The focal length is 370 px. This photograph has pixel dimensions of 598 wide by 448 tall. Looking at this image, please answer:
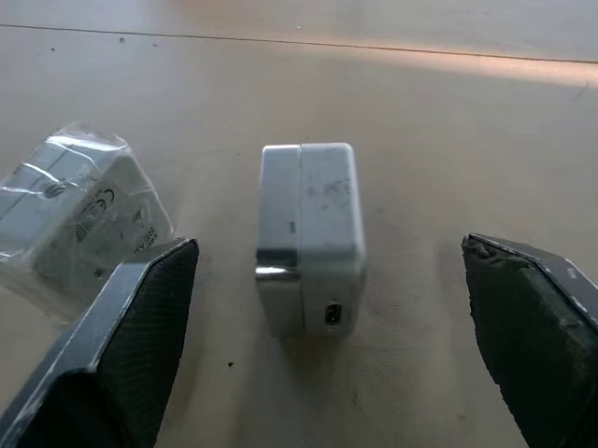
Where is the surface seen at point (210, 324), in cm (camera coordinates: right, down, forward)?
(-2.3, 2.8, 10.2)

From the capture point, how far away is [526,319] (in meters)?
0.069

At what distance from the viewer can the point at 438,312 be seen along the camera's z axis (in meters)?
0.101

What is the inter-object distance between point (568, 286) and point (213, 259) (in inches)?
3.52

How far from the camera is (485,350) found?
0.270 ft

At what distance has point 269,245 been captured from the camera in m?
0.079

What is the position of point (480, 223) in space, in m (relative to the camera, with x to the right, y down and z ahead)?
(0.059, 0.000, 0.117)

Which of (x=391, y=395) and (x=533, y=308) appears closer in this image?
(x=533, y=308)

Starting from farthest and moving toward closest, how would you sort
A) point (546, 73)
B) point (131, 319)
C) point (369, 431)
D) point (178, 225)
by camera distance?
point (546, 73) → point (178, 225) → point (369, 431) → point (131, 319)

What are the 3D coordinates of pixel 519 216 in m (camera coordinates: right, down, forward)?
(0.073, -0.002, 0.119)

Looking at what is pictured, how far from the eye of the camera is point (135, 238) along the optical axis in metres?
0.109

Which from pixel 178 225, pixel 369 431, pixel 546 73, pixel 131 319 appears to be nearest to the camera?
pixel 131 319

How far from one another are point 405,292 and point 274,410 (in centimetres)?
4.7

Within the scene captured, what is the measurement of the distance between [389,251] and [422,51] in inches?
5.10

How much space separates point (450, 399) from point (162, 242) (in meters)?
0.093

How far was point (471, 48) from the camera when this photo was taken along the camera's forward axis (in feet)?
0.623

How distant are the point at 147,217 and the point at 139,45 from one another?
14.6cm

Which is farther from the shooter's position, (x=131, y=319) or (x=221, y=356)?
(x=221, y=356)

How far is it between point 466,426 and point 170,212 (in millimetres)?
107

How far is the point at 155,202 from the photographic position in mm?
113

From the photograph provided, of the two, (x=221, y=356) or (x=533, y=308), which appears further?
(x=221, y=356)

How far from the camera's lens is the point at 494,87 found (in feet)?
0.562

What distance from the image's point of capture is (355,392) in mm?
91
